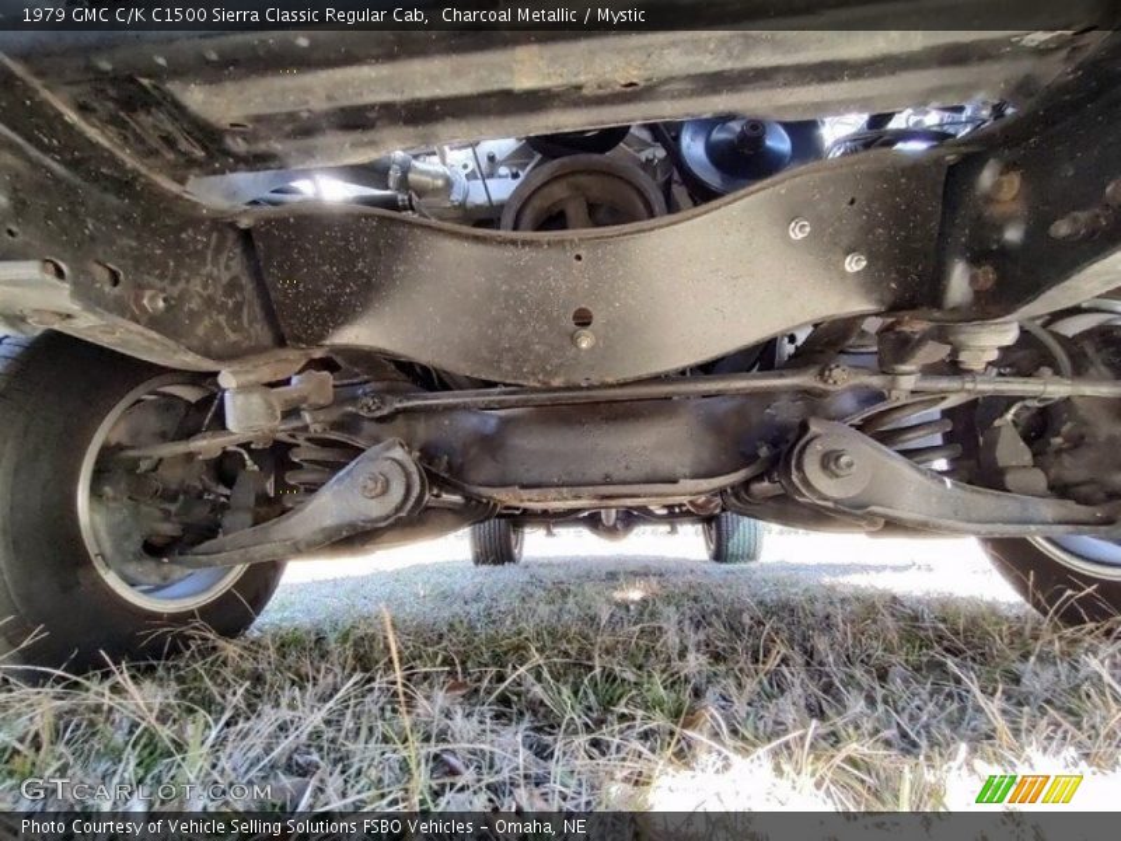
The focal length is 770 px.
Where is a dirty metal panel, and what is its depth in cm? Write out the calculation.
Location: (606, 276)
Opposite edges: (275, 304), (931, 248)
Span in pixels = √((931 − 275)² + (304 − 248)²) = 658 px
True span ≈ 73.2 cm
Distance = focal length × true span ÷ span in pixels = 770 × 73.2 ÷ 658 = 85.7 cm
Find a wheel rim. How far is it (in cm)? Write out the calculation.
Location: (122, 526)
Opposite edges: (128, 394), (153, 610)
Span in pixels = √((153 − 128)² + (610 − 394)²) = 217 px
True span ≈ 32.5 cm
Distance = focal length × true span ÷ span in pixels = 770 × 32.5 ÷ 217 = 115.3 cm
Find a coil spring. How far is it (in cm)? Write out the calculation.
Location: (912, 432)
Opposite edges: (872, 416), (960, 452)
Span in pixels = √((960 − 872)² + (452 − 416)²) = 95 px
True span ≈ 15.6 cm
Distance = focal length × true span ÷ span in pixels = 770 × 15.6 ÷ 95 = 126.4 cm
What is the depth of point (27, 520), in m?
1.01
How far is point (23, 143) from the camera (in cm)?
66.2
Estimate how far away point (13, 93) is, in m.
0.64
